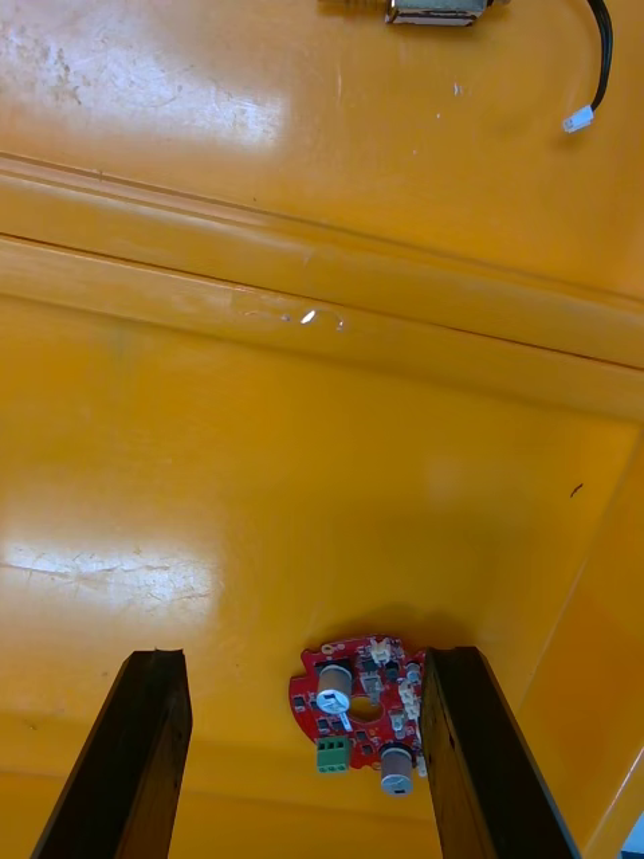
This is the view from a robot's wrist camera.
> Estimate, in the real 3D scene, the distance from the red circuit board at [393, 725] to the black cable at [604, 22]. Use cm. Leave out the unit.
30.1
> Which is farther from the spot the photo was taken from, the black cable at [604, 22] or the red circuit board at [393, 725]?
red circuit board
